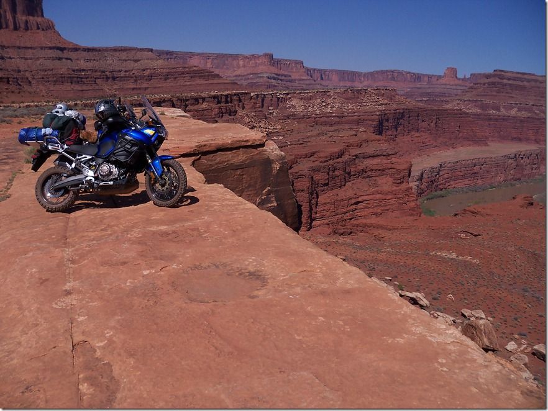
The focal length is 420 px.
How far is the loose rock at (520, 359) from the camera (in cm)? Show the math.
Opposite edges: (510, 356), (527, 364)
Physical size ~ 31.1 cm
Size in the image = sqrt((527 - 510)**2 + (364 - 356)**2) = 19 px
Depth = focal length * physical size / size in the image = 420 * 31.1 / 19 = 687.5 cm
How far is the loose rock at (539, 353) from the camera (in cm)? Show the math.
Opposite edges: (542, 343), (542, 360)
Physical size ~ 30.3 cm
Size in the image = 360 - 343 = 17 px
Depth = focal length * physical size / size in the image = 420 * 30.3 / 17 = 748.6 cm
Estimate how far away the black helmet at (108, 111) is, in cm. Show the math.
Opposite edges: (95, 113), (116, 105)
Physical size ~ 28.9 cm
Size in the image = sqrt((116 - 95)**2 + (113 - 105)**2) = 22 px
Depth = focal length * physical size / size in the image = 420 * 28.9 / 22 = 551.7 cm
